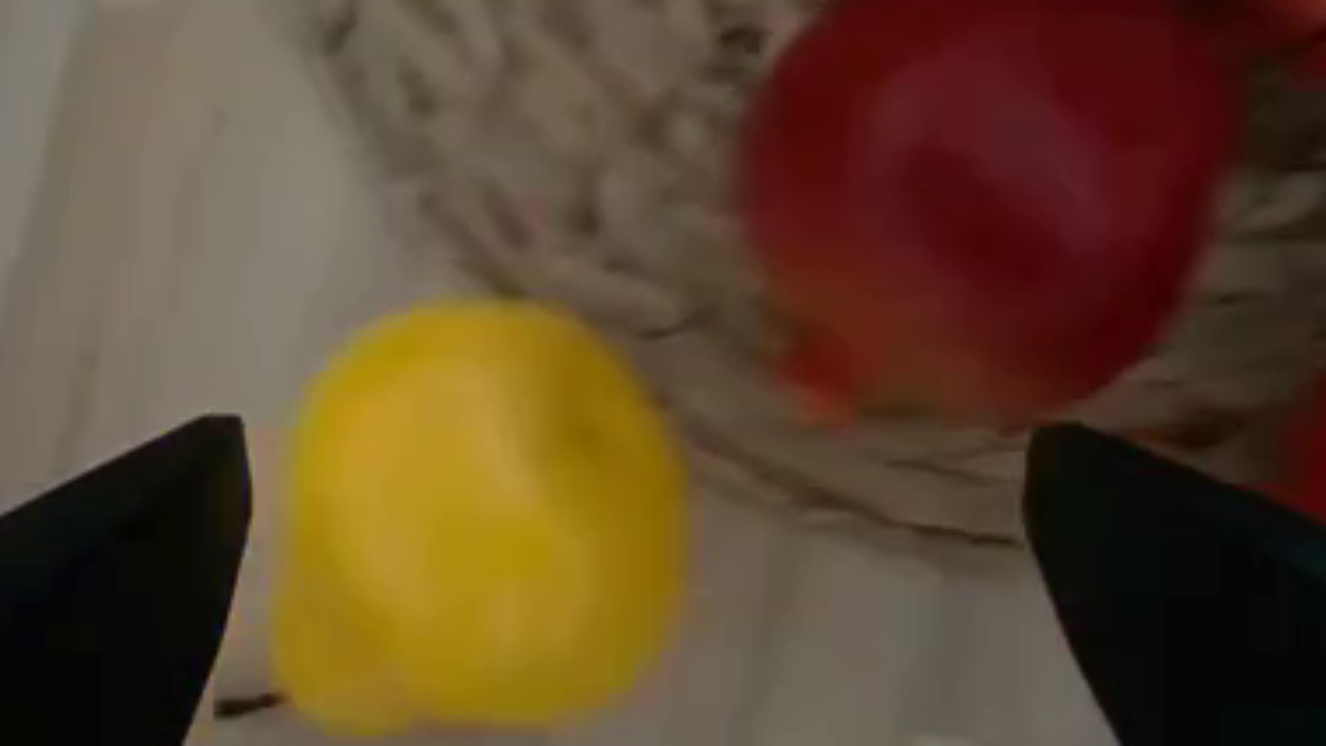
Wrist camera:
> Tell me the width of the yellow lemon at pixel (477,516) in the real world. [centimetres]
About 6.8 centimetres, judging by the image.
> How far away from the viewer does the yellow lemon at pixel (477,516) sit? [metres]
Roughly 0.175 metres from the viewpoint.
